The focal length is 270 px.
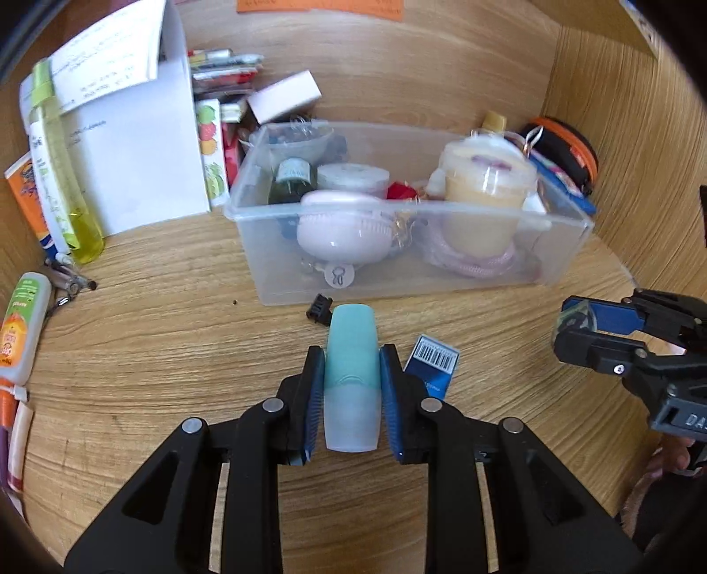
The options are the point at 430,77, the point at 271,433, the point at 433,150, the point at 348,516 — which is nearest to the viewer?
the point at 271,433

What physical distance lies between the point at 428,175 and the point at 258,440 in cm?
29.8

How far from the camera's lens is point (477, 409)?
0.432ft

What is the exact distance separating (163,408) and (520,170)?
0.26 m

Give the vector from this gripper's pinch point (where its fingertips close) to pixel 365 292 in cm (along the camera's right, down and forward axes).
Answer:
(0.8, -3.0, 4.4)

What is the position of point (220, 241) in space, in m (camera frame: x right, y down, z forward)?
(-0.112, -0.037, 0.208)

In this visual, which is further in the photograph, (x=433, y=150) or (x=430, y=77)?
(x=430, y=77)

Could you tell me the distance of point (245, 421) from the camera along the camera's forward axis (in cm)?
6.9

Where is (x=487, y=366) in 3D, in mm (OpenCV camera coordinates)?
(85, 52, 151)

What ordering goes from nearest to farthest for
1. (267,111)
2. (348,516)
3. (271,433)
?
(271,433) < (348,516) < (267,111)

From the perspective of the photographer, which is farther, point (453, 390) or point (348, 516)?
point (453, 390)

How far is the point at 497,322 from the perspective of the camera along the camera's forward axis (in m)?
0.18

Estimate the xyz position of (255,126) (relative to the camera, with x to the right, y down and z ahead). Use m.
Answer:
(-0.102, -0.166, 0.235)

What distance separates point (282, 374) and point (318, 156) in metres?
0.21

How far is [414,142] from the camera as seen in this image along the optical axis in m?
0.25

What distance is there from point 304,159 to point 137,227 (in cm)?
19.1

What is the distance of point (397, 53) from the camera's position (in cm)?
26.2

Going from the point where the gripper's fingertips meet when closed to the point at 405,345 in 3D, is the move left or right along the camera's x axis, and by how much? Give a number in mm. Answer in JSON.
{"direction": "right", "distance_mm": 32}

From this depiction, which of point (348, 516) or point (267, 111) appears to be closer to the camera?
point (348, 516)

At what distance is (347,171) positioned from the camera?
0.23m

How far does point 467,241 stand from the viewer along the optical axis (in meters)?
0.15

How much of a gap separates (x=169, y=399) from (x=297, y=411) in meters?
0.10

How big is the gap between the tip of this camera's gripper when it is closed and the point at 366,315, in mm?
21

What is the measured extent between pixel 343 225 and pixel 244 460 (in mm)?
105

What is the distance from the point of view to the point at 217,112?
182 mm

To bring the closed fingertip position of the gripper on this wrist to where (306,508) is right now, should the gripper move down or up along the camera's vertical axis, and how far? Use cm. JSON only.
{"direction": "down", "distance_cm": 6.7}

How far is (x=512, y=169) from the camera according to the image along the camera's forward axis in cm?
14.1
